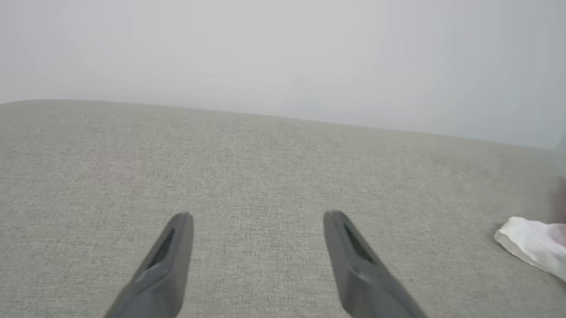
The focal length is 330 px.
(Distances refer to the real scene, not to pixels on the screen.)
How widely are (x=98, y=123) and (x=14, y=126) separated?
0.090 meters

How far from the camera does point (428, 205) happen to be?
0.311 meters

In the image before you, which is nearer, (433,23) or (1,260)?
(1,260)

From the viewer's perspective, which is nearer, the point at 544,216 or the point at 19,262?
the point at 19,262

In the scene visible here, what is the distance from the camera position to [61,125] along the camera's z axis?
14.08 inches

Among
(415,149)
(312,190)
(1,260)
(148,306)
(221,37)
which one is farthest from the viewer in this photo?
(221,37)

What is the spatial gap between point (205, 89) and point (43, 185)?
1.074ft

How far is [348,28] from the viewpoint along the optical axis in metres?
0.535

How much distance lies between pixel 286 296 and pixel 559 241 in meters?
0.241

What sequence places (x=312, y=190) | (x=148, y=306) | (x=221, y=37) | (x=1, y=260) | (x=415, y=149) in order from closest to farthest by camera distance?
(x=148, y=306) < (x=1, y=260) < (x=312, y=190) < (x=415, y=149) < (x=221, y=37)

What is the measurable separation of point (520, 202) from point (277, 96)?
0.375 m

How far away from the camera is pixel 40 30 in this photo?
1.549ft

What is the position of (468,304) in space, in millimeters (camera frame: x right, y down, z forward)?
(127, 100, 229)

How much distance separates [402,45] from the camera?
0.562 m

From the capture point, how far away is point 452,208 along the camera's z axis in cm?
31.1

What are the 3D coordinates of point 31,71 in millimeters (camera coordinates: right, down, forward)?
(-402, -142, 499)

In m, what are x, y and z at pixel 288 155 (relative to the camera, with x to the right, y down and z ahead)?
(0.005, -0.004, 0.349)

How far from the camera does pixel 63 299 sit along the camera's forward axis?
18.5cm

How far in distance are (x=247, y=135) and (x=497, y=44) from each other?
486 millimetres

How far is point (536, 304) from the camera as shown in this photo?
238 millimetres

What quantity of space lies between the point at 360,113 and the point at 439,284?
419 millimetres

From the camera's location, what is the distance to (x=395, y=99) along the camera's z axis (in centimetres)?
61.3

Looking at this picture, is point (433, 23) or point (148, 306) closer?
point (148, 306)
